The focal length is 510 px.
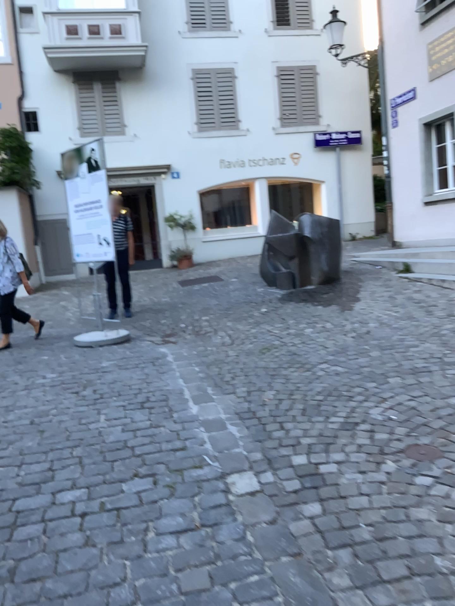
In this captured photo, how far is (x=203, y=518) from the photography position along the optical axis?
2.20 m

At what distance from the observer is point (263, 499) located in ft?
7.55

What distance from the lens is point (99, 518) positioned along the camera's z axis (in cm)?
226

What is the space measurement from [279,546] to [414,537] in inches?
20.0

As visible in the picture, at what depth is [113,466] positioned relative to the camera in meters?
2.74

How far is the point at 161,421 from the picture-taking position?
3320 millimetres

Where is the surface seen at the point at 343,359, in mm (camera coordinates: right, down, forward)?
(972, 527, 4223)

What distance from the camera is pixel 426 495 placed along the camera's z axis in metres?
2.16

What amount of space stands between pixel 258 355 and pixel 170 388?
1.02m

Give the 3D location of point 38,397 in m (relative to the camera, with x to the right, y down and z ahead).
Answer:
(-1.48, 0.80, 3.99)

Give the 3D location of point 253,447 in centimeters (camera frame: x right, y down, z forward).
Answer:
(15, 84, 283)

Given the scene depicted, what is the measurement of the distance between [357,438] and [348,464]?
0.30m

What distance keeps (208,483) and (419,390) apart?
1.62 metres

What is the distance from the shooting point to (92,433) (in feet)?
10.5

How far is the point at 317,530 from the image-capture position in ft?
6.67

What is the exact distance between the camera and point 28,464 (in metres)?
2.85

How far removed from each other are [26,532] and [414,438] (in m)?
1.95
